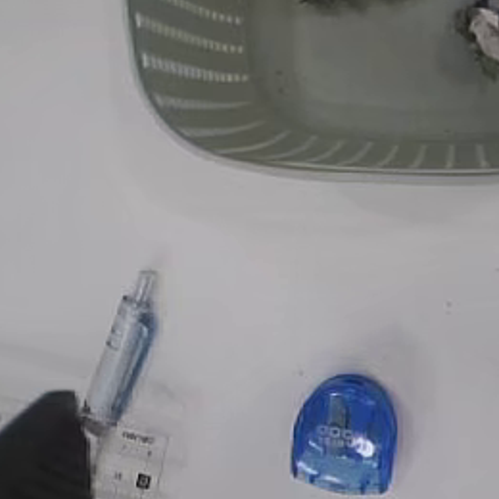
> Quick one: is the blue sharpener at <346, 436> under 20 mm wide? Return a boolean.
false
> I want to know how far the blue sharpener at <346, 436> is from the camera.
0.33 m
